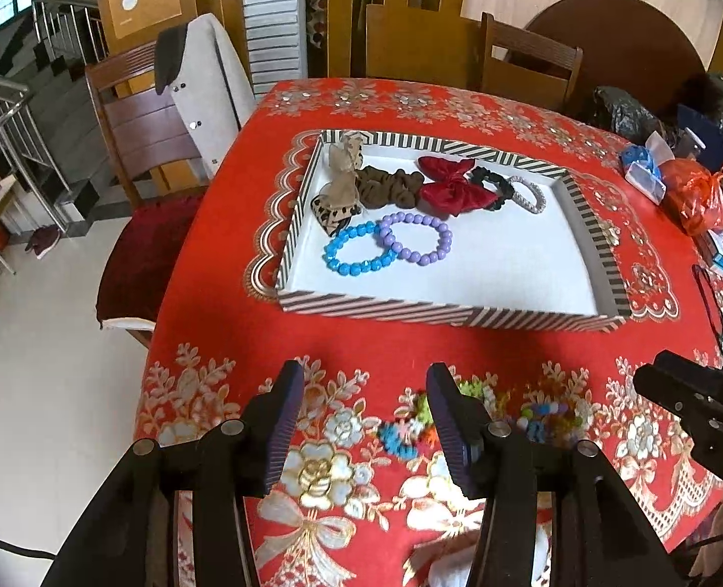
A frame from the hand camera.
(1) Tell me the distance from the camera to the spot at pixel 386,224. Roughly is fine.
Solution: Its depth is about 28 centimeters.
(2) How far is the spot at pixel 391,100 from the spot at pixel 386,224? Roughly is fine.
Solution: Best guess: 33 centimeters.
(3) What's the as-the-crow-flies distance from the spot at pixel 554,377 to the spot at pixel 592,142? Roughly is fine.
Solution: About 60 centimeters apart.
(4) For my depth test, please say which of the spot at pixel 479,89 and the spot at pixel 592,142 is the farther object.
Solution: The spot at pixel 479,89 lies farther out.
